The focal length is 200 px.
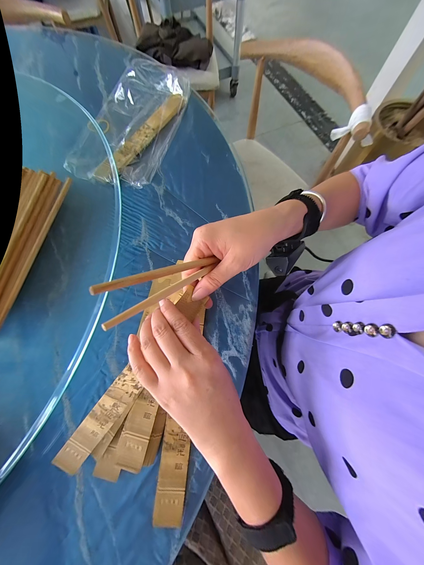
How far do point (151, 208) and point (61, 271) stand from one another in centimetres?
18.0

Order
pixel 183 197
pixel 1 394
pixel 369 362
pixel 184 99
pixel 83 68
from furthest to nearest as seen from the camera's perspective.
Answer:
pixel 83 68 → pixel 184 99 → pixel 183 197 → pixel 1 394 → pixel 369 362

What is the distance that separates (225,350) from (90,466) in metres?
0.214

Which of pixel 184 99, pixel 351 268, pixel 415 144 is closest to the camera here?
pixel 351 268

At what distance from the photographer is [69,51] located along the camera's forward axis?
1.695 ft

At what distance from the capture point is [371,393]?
16.4 centimetres

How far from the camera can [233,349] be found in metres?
0.284

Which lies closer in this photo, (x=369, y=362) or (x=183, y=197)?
(x=369, y=362)

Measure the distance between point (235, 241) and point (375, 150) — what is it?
3.930 ft

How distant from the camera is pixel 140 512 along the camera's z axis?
0.229m

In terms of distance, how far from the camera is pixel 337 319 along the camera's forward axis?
0.218m

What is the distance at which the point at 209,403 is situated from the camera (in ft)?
0.577

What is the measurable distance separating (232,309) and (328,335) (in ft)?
0.420

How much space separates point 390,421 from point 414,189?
0.788 feet

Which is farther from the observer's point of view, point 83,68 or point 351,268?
point 83,68

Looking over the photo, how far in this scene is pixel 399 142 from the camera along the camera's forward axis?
2.901 feet

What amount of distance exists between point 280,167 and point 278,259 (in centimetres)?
68.9

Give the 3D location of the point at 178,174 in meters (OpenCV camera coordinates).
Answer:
(-0.064, -0.206, 0.379)

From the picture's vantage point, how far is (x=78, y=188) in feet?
1.196

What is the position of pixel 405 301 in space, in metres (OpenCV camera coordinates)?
(0.155, 0.015, 0.159)

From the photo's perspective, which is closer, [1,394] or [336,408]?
[336,408]

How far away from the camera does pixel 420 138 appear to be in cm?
90.5

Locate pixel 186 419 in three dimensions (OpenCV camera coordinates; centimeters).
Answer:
(-2.3, 12.3, 17.8)
